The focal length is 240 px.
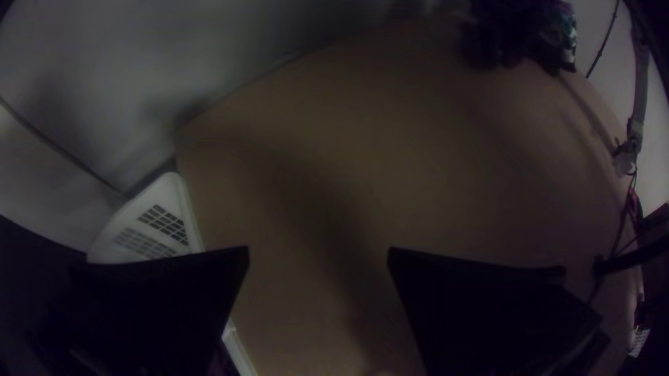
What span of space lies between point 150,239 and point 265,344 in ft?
1.480

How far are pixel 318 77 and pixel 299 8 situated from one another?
24.8 centimetres

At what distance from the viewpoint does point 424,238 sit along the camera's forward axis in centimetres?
29.6

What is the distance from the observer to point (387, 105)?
394 mm

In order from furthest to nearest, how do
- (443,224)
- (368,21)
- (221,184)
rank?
(368,21)
(221,184)
(443,224)

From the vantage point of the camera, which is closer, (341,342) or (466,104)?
(341,342)

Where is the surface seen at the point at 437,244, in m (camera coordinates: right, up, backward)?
(0.161, -0.070, -0.289)

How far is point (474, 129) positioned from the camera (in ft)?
1.123

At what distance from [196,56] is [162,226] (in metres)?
0.437

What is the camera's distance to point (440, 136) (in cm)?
35.0

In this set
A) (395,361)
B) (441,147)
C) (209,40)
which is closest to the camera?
(395,361)

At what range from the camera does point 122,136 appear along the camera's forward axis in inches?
20.50

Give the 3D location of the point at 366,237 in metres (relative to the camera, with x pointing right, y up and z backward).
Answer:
(0.065, -0.060, -0.314)

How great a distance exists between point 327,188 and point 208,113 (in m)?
0.337

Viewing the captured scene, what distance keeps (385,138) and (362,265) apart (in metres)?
0.199

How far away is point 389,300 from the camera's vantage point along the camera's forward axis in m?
0.274

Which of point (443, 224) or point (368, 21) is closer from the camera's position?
point (443, 224)

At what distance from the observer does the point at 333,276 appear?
11.84 inches

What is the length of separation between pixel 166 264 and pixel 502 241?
37.6 centimetres

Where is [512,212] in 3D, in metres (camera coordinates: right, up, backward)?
(0.296, -0.031, -0.276)

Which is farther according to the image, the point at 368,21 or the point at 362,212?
the point at 368,21

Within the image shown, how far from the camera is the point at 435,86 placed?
393mm

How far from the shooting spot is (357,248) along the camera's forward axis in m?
0.310
